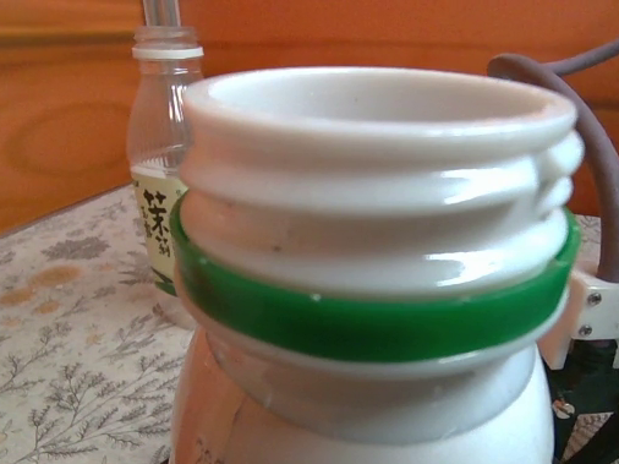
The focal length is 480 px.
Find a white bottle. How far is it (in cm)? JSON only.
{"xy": [377, 241], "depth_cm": 5.1}
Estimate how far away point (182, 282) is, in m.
0.06
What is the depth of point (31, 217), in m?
0.58
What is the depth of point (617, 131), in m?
0.58
